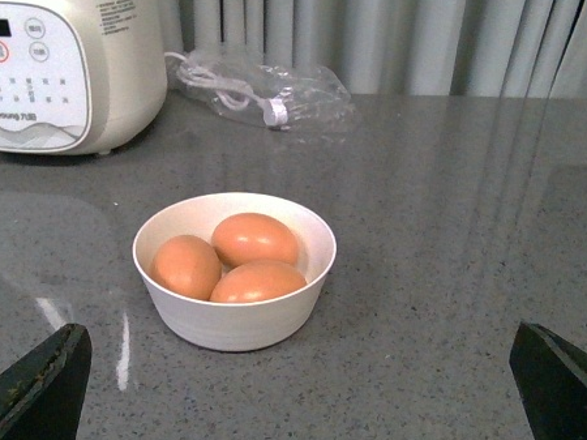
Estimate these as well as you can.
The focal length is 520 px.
The spot at (x=171, y=372) is how far from the camera (centimetres)? 27.8 cm
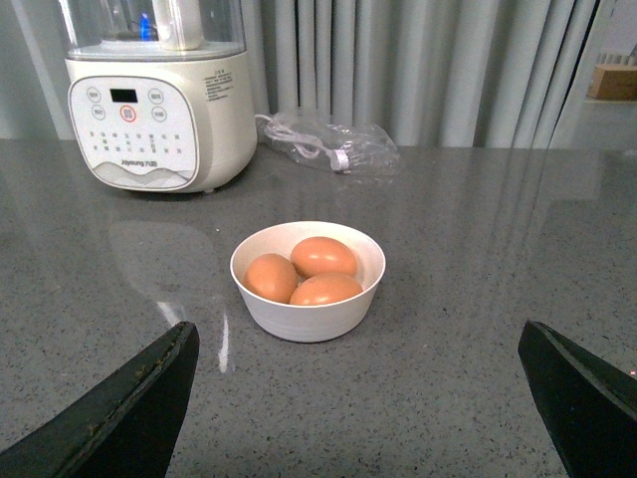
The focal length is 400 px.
The spot at (x=457, y=51) is how far from the camera (centimetres)? 65.4 cm
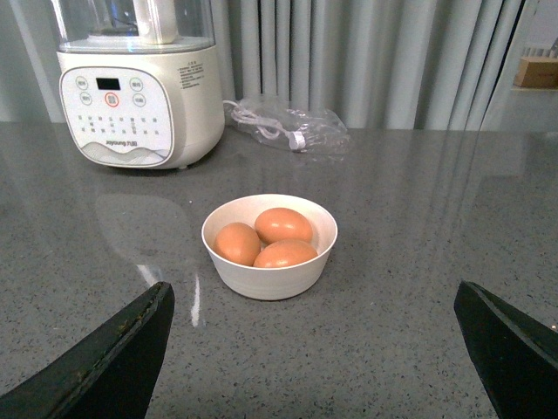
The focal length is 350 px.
The spot at (x=349, y=286) is how far from the camera (centimetres)? 31.1 cm
